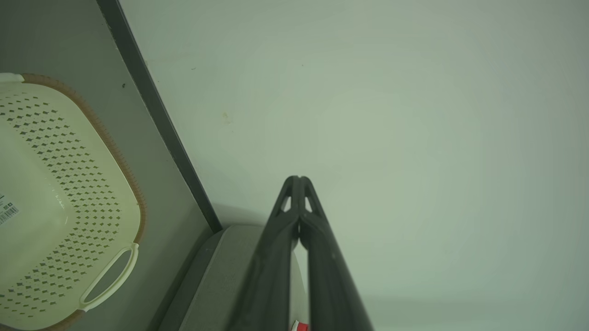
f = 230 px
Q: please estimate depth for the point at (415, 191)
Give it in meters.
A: I'd estimate 0.624m.
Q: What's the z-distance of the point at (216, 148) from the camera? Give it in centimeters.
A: Roughly 60.7cm from the viewpoint.
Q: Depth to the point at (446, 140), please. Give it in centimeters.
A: About 51.9cm from the camera.
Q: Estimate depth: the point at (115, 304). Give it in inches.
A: The camera is 18.0in from the point at (115, 304).
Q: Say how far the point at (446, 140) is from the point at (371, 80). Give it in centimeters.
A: Roughly 23.3cm.
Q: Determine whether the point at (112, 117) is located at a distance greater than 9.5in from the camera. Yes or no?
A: Yes.
